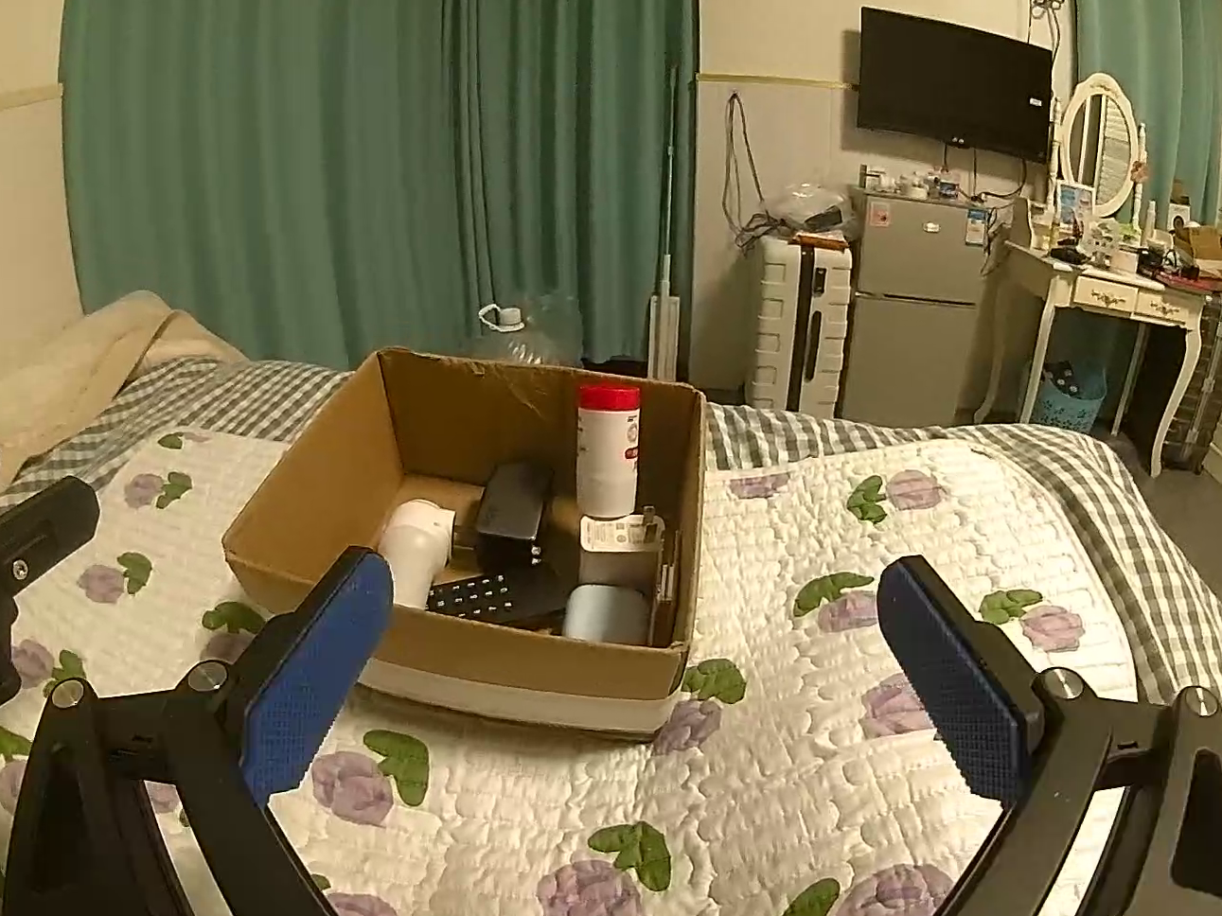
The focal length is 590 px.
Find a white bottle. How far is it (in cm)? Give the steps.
Position in the image: (609, 404)
Edge pixels: (605, 518), (610, 383)
Size in pixels = √((610 − 605)² + (518 − 383)²) = 135 px
Actual size ≈ 7.8 cm
Distance = focal length × actual size ÷ size in pixels = 590 × 7.8 ÷ 135 = 34.1 cm
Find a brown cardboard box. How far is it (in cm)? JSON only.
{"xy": [414, 426], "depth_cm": 39.0}
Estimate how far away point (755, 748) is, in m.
0.227
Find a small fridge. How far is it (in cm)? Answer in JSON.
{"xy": [919, 276], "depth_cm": 156.1}
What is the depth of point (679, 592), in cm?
25.8
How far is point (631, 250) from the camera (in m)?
2.185
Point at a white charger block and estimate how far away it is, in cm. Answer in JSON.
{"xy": [598, 614], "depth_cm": 31.2}
